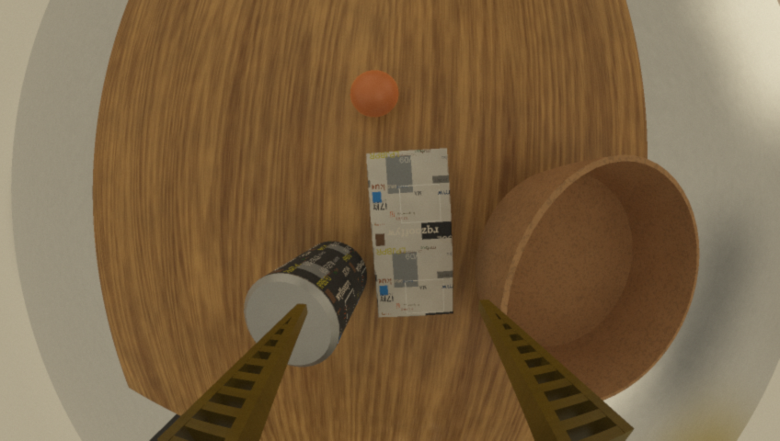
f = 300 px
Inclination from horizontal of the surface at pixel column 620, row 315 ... 86°
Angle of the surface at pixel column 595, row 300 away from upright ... 90°
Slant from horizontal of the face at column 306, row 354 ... 0°
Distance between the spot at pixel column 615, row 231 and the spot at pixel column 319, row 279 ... 11.6 inches
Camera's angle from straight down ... 7°
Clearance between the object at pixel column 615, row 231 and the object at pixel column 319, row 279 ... 3.9 inches
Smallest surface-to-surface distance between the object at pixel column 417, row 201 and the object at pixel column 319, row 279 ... 0.4 inches
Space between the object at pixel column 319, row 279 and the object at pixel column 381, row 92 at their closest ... 4.7 inches
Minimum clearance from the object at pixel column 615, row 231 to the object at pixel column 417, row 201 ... 0.9 inches
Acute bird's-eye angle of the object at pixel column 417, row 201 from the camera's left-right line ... 86°
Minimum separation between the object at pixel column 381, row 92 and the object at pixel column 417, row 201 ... 1.3 inches
